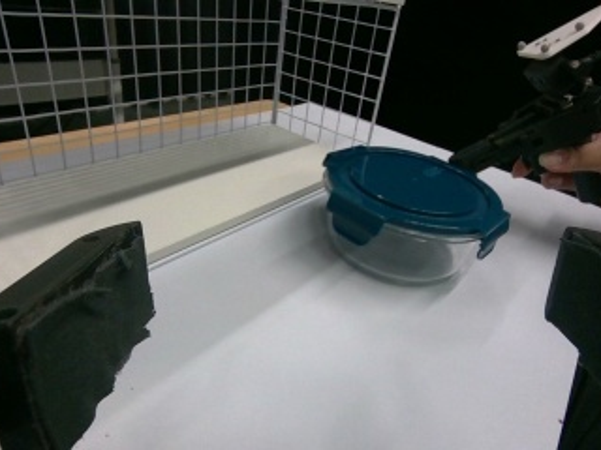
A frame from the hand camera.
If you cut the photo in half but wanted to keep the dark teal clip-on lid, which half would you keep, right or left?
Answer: right
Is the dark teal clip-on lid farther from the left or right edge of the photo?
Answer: left
